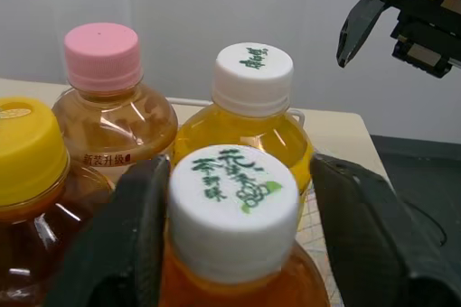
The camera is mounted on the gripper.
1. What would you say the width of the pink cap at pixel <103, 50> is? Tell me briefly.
It's about 28 mm across.
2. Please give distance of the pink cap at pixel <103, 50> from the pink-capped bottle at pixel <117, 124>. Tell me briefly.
About 32 mm apart.
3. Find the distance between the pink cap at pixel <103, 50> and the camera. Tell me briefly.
It's 134 mm away.
